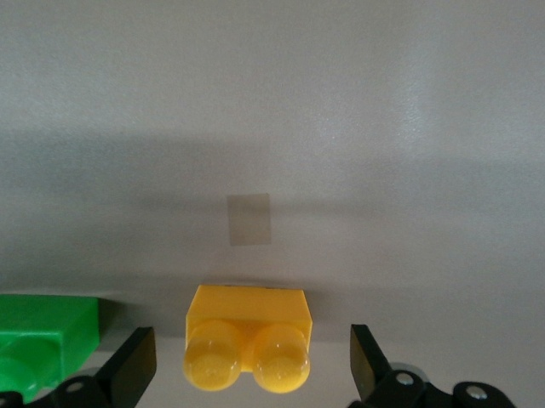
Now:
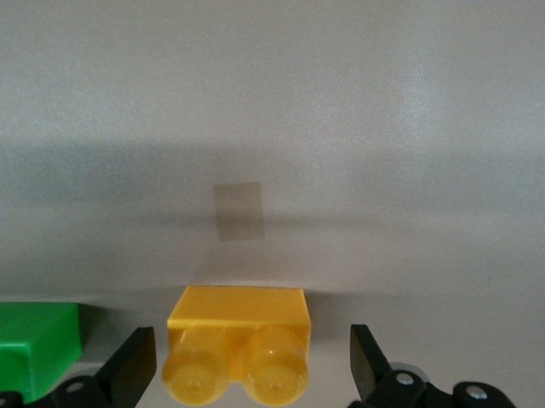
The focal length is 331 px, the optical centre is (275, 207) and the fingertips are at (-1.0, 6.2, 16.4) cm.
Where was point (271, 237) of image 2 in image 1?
[277, 243]
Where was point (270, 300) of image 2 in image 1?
[275, 300]
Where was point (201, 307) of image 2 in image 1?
[213, 304]
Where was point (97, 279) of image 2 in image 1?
[116, 276]
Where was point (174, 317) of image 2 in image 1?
[191, 312]
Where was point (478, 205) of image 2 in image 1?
[470, 208]
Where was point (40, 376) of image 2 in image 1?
[68, 363]
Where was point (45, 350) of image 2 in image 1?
[73, 339]
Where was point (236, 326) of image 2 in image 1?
[246, 321]
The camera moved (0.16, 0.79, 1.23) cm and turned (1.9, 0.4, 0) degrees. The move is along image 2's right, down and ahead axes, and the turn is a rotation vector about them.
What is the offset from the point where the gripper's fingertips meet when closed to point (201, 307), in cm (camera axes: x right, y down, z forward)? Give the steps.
Same point in image 1: (213, 304)
Lens distortion: small
With the camera's turn undone = (213, 304) rotated by (-1.9, -0.4, 0) degrees = (210, 316)
Disparity in x = 210 - 201 = 9 px, too small to triangulate
Depth ≈ 15.4 cm
Right of the camera = (x - centre x) * depth / focal length = (201 - 275) * 15.4 / 331 = -3.4 cm
Down from the camera = (y - centre y) * depth / focal length = (307 - 207) * 15.4 / 331 = 4.7 cm
Offset = (right, down, depth) - fingertips = (-3.4, 4.7, 15.4) - (-1.0, 6.2, 16.4) = (-2.4, -1.5, -1.0) cm
Would the fingertips close on that exact spot? maybe
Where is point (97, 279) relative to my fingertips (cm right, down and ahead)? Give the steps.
Same point in image 1: (116, 276)
Lens distortion: small
With the camera's turn undone = (116, 276) rotated by (-1.9, -0.4, 0) degrees = (112, 288)
Disparity in x = 112 - 97 = 15 px
Pixels from centre = 112 - 275 = -163 px
Depth = (focal length * move right - pixels from centre * move ahead) / disparity = (331 * 0.16 - (-163) * 1.23) / 15 = (52.96 - (-200.49)) / 15 = 253.45 / 15 = 16.9 cm
Right of the camera = (x - centre x) * depth / focal length = (97 - 275) * 16.9 / 331 = -9.1 cm
Down from the camera = (y - centre y) * depth / focal length = (279 - 207) * 16.9 / 331 = 3.7 cm
Offset = (right, down, depth) - fingertips = (-9.1, 3.7, 16.9) - (-1.0, 6.2, 16.4) = (-8.1, -2.5, 0.5) cm
Would the fingertips close on that exact spot? no
